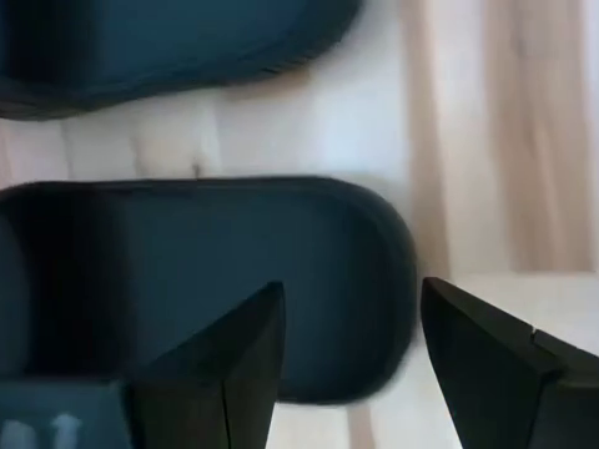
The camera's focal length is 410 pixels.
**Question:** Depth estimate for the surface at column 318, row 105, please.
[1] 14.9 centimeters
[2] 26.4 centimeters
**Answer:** 1

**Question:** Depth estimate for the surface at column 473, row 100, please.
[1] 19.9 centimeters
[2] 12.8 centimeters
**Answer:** 2

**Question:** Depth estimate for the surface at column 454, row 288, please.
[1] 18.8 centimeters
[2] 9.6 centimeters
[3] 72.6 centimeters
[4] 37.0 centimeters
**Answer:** 2

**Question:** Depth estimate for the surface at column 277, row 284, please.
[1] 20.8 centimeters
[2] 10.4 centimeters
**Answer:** 2

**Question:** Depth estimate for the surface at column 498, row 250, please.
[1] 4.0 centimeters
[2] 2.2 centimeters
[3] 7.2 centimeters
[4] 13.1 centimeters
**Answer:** 4

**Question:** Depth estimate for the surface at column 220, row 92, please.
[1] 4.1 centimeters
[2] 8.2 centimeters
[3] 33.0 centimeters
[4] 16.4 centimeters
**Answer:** 4

